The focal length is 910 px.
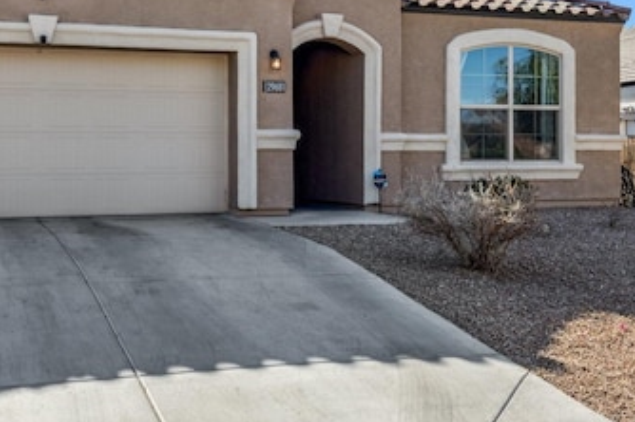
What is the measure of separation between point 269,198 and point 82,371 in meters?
6.85

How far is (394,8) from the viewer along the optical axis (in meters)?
14.5

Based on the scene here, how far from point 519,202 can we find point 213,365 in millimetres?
4698

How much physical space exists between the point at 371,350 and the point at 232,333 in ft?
3.68

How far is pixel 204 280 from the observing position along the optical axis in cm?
879

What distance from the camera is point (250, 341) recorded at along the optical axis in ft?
23.8

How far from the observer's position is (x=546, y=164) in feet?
52.2

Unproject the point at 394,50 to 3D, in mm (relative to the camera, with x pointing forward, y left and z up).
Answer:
(14494, -1224, 2564)

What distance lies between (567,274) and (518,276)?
0.67 metres

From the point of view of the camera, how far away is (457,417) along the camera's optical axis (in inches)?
242

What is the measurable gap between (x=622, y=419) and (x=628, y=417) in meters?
0.06

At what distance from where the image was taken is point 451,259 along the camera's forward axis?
10539 mm

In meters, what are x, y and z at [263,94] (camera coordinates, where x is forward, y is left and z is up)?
(12.84, 0.77, 1.66)

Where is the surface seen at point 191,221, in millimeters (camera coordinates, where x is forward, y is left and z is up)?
(12099, 1692, -139)

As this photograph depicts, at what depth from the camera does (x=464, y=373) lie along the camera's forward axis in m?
6.97

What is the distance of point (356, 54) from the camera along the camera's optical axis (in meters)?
14.5

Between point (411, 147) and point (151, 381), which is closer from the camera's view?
point (151, 381)

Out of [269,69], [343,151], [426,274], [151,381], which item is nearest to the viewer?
[151,381]

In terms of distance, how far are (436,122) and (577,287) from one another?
5834mm

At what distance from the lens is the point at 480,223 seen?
9.77 meters

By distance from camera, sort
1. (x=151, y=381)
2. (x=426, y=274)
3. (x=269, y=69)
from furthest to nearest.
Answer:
(x=269, y=69) > (x=426, y=274) > (x=151, y=381)

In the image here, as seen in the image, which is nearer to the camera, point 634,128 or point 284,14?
point 284,14

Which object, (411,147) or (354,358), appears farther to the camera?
(411,147)
